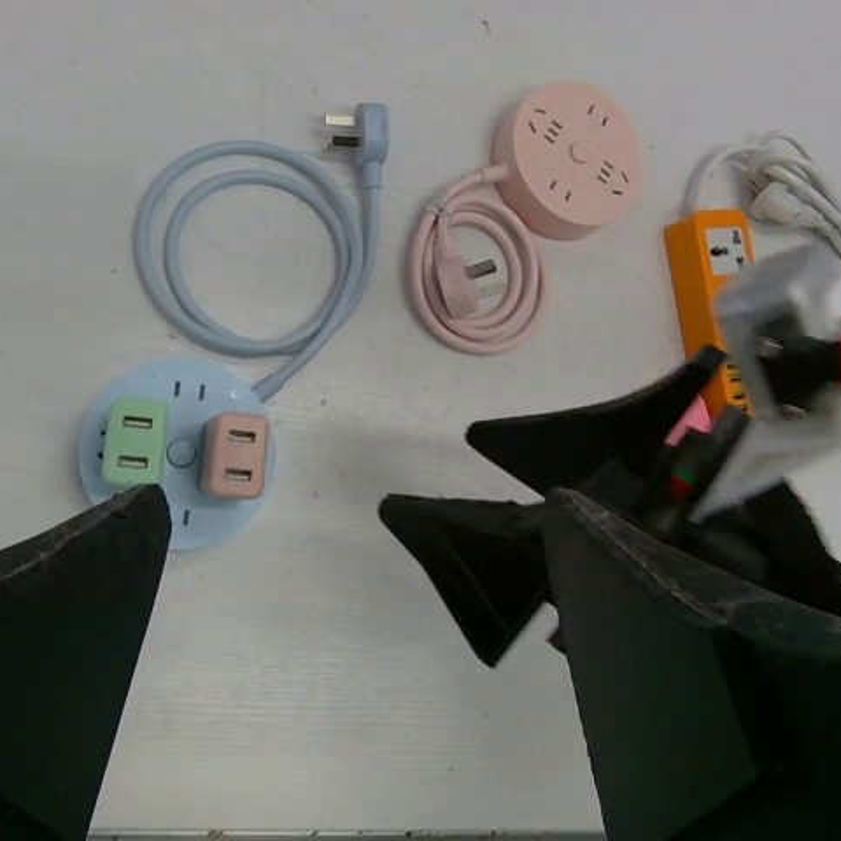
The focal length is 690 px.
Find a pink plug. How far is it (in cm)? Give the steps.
Position in the image: (233, 456)
Opposite edges: (231, 497), (238, 412)
Apparent span = sqrt((238 - 231)^2 + (497 - 412)^2) = 85 px
Physical span: about 4.0 cm
Distance = focal length * physical span / apparent span = 690 * 4.0 / 85 = 32.5 cm
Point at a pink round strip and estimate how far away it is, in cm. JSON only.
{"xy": [577, 158], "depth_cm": 45.5}
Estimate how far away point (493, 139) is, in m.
0.469
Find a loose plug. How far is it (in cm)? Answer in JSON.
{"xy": [374, 132], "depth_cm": 40.8}
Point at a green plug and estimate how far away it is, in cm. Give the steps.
Position in the image: (134, 438)
Opposite edges: (105, 440), (166, 445)
Apparent span = sqrt((166 - 105)^2 + (445 - 440)^2) = 61 px
Physical span: about 2.6 cm
Distance = focal length * physical span / apparent span = 690 * 2.6 / 61 = 29.4 cm
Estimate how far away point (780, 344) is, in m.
0.182
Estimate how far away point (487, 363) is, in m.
0.454
